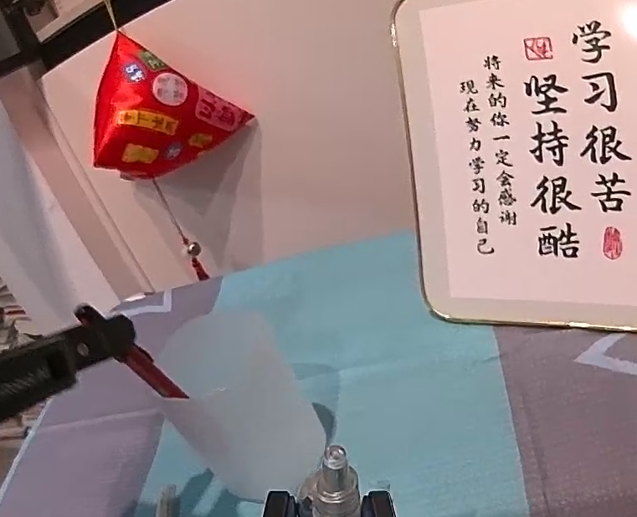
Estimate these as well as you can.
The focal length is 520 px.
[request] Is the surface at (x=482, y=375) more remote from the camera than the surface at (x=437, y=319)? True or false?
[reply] false
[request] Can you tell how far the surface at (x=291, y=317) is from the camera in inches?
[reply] 17.0 inches
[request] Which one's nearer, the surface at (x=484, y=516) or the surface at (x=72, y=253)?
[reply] the surface at (x=484, y=516)
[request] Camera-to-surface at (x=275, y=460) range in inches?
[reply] 10.2 inches
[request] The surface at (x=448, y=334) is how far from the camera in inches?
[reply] 13.7 inches
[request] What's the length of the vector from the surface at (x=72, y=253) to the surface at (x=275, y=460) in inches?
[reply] 24.4 inches
